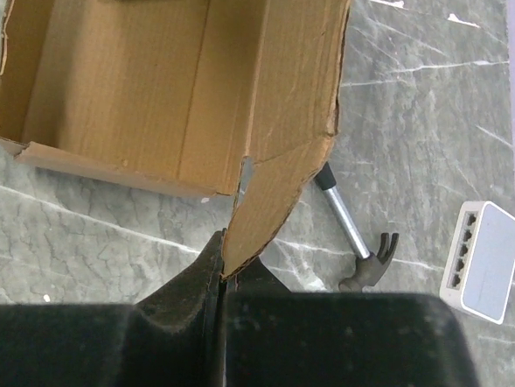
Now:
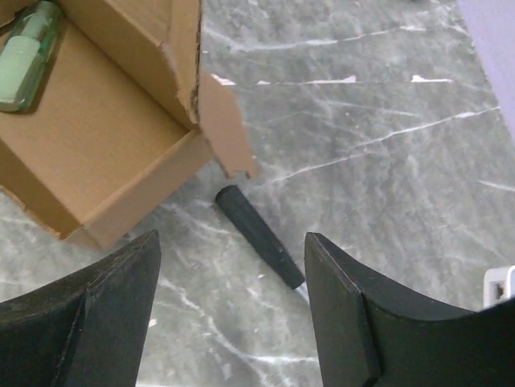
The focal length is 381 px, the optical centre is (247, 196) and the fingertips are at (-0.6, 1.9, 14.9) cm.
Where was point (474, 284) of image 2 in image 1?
[452, 211]
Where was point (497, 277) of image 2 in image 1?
[473, 208]
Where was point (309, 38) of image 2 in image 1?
out of view
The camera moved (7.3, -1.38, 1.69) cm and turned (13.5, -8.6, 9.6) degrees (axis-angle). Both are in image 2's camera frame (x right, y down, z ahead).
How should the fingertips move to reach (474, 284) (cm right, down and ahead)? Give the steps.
Match in image 1: (452, 211)
Lens distortion: small
With the camera's turn undone = (452, 211) rotated by (-13.5, 8.6, -9.6) degrees = (548, 265)
Parallax in x = 548 - 474 = 74 px
Pixels from centre = 548 - 247 = 301 px
Depth = (focal length × move right - pixels from centre × move ahead) / parallax = (381 × 7.3 - 301 × 1.69) / 74 = (2781.3 - 508.69) / 74 = 2272.61 / 74 = 30.7 cm
Right of the camera ≈ 18.5 cm
Down from the camera ≈ 7.2 cm
From the fingertips = (right, down, depth) - fingertips = (18.5, 7.2, 30.7) - (-0.6, 1.9, 14.9) = (19.1, 5.3, 15.8) cm
Between the fingers? no
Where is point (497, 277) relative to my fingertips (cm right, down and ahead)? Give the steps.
Match in image 1: (473, 208)
Lens distortion: small
With the camera's turn undone = (473, 208) rotated by (-13.5, 8.6, -9.6) degrees = (573, 257)
Parallax in x = 573 - 497 = 76 px
Pixels from centre = 573 - 247 = 326 px
Depth = (focal length × move right - pixels from centre × move ahead) / parallax = (381 × 7.3 - 326 × 1.69) / 76 = (2781.3 - 550.94) / 76 = 2230.36 / 76 = 29.3 cm
Right of the camera ≈ 19.5 cm
Down from the camera ≈ 6.3 cm
From the fingertips = (right, down, depth) - fingertips = (19.5, 6.3, 29.3) - (-0.6, 1.9, 14.9) = (20.1, 4.4, 14.4) cm
Between the fingers? no
